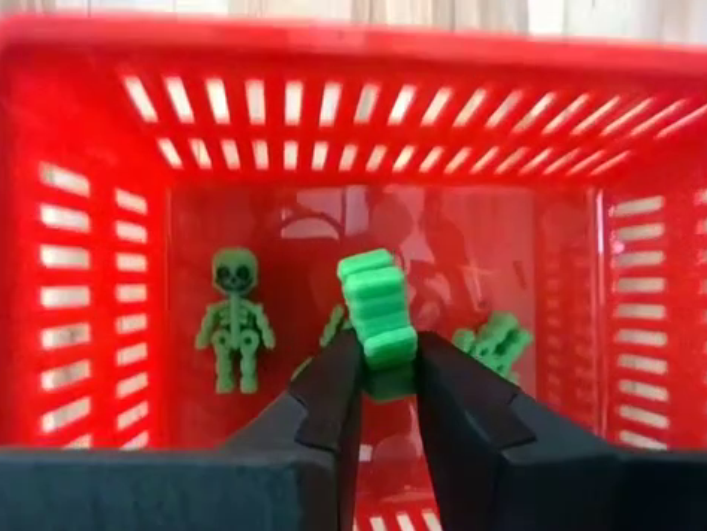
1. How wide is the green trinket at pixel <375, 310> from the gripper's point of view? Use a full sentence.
The green trinket at pixel <375, 310> is roughly 0.4 in across.
